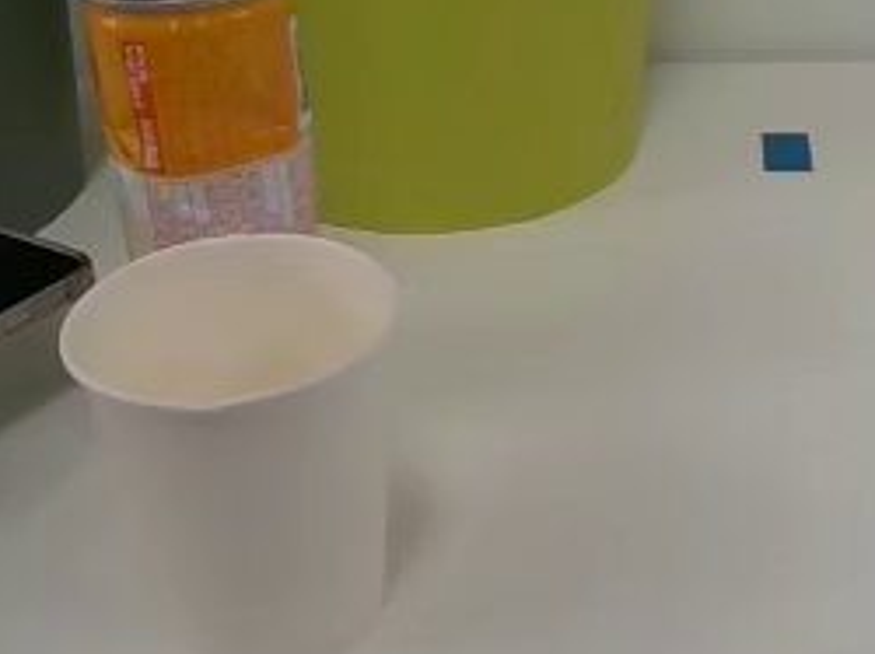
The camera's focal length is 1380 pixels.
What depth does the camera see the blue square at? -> 54.5 cm.
